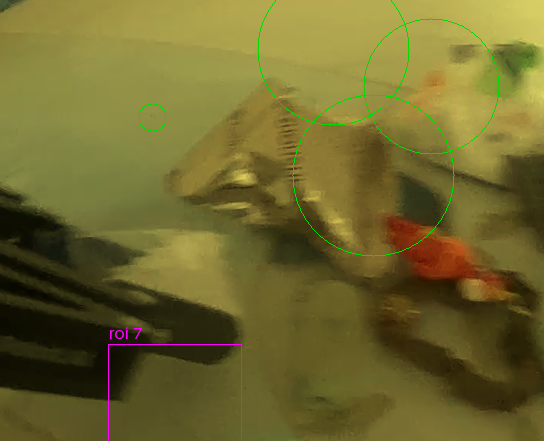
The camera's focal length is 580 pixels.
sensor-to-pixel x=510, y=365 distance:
21.0 centimetres.
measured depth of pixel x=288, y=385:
21.3 centimetres.
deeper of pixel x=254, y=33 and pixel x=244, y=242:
Pixel x=254, y=33.
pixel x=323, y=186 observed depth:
24.9 centimetres.
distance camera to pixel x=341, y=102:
36.5 centimetres.
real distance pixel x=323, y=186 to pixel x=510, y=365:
10.8 centimetres.
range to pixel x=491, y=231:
27.3 centimetres.
